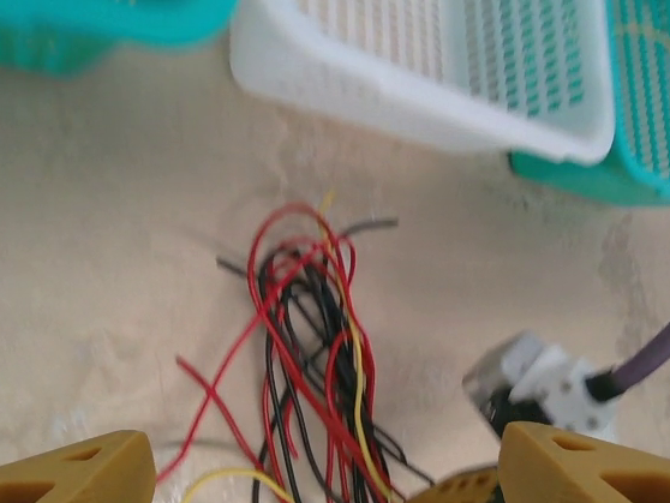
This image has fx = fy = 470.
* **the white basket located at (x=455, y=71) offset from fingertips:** Right by 0.107 m, up by 0.055 m, forward by 0.339 m.
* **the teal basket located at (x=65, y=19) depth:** 0.128 m.
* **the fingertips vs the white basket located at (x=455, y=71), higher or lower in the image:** Lower.
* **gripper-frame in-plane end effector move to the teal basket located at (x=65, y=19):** Left by 0.071 m, up by 0.079 m.
